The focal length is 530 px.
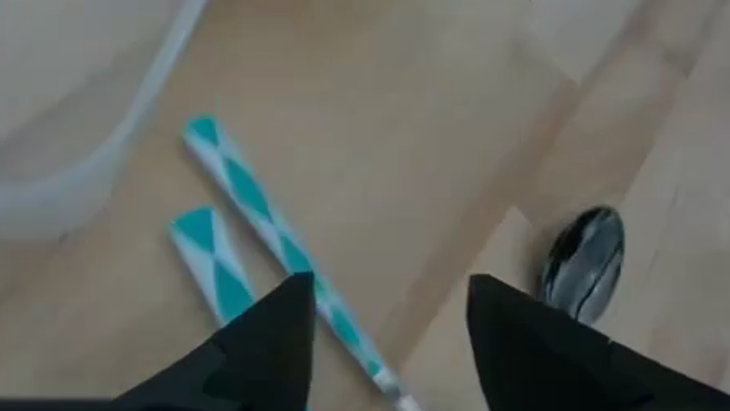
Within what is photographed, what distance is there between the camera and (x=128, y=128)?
16.3 centimetres

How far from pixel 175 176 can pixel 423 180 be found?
0.093 meters

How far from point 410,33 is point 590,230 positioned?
10.9 cm

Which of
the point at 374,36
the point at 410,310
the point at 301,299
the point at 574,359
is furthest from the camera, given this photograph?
the point at 374,36

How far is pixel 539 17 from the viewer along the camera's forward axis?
261 mm

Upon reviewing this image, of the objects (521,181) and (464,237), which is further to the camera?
(521,181)

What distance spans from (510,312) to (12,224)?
0.134m

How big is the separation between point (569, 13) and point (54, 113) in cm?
23.9

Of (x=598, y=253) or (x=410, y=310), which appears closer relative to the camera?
(x=410, y=310)

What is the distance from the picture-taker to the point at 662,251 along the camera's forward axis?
258 mm

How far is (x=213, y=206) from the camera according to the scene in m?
0.169

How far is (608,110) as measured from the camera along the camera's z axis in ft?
0.875

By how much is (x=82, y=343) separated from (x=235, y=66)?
102 mm

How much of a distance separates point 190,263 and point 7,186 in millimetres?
54

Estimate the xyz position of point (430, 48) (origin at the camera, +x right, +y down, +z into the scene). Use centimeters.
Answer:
(2.7, -6.7, 22.5)

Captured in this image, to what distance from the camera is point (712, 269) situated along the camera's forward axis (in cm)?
27.2

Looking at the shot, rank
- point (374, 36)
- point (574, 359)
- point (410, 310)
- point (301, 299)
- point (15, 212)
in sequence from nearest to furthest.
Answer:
1. point (574, 359)
2. point (301, 299)
3. point (15, 212)
4. point (410, 310)
5. point (374, 36)

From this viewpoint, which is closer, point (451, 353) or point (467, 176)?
point (451, 353)

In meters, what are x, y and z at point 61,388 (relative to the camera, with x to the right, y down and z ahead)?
(-0.082, 0.049, 0.139)

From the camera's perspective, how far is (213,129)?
16.8cm

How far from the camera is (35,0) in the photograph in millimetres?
159

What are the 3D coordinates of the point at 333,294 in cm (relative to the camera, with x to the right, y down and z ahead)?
(-1.0, 2.9, 17.5)

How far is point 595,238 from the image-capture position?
0.708 feet
